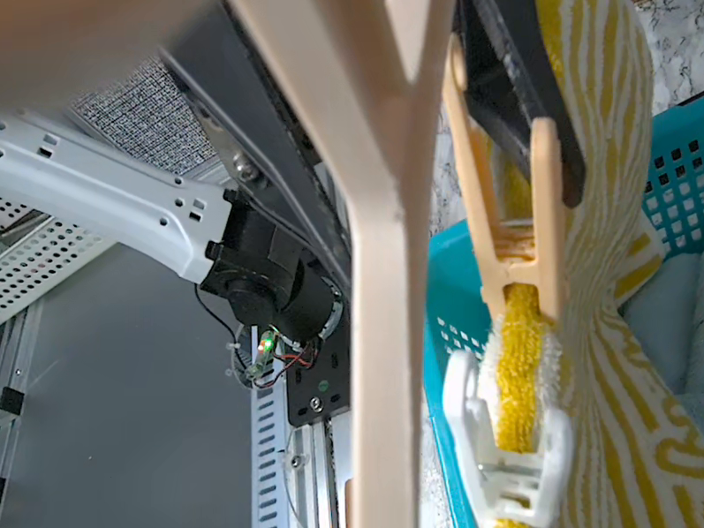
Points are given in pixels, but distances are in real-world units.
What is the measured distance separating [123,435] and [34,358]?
255 mm

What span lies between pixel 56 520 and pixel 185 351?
0.218 metres

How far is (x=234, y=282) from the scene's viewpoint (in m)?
0.477

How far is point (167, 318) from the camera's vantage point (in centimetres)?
71.4

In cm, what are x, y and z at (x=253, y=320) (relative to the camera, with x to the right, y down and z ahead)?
(-8.2, 4.6, 50.7)

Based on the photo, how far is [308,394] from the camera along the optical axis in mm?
535

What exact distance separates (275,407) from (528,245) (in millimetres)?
440

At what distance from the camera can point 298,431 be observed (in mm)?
532

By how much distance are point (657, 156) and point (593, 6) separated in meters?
0.204

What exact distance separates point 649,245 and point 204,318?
1.563ft

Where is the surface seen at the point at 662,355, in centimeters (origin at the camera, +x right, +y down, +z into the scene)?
(20.1, 5.5, 36.6)

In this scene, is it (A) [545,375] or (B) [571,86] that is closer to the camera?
(A) [545,375]

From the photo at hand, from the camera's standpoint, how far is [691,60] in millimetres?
500

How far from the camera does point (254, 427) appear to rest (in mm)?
561

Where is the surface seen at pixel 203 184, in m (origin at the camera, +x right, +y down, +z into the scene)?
(-0.113, -0.056, 0.471)

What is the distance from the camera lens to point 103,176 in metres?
0.440

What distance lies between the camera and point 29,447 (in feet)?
2.413

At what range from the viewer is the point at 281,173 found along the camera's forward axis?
144mm

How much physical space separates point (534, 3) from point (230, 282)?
0.368 metres
